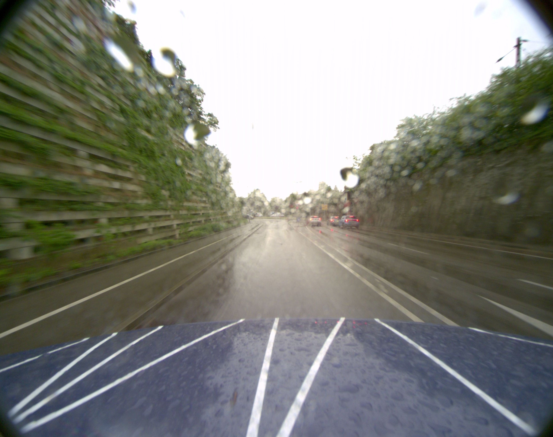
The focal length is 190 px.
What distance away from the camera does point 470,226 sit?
10.6 metres

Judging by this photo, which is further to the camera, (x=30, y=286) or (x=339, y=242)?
(x=339, y=242)

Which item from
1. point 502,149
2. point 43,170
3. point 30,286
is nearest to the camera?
point 30,286

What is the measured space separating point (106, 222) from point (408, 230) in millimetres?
19425

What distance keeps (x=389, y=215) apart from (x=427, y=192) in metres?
5.34

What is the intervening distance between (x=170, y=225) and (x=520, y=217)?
666 inches

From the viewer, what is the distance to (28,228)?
14.5 feet

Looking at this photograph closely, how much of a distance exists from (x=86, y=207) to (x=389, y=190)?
23589 mm

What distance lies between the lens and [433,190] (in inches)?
554

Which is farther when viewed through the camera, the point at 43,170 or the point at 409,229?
the point at 409,229

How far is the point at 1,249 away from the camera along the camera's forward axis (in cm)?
427

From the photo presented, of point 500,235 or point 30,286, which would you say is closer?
point 30,286

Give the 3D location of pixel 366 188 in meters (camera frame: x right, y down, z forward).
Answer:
(12.51, -4.51, 27.43)

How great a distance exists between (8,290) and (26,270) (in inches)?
41.2

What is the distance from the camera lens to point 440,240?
37.8 feet

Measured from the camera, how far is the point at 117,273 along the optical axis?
18.4 ft

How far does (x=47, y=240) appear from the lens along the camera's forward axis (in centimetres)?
461

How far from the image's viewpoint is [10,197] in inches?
183

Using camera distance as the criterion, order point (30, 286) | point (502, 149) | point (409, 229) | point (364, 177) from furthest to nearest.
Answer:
point (364, 177) → point (409, 229) → point (502, 149) → point (30, 286)

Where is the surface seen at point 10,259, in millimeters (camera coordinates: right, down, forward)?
(-6145, 900, 4465)

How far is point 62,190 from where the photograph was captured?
581 cm

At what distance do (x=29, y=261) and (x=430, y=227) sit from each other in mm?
19139

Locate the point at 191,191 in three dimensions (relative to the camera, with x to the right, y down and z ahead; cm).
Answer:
(-686, -234, 1542)
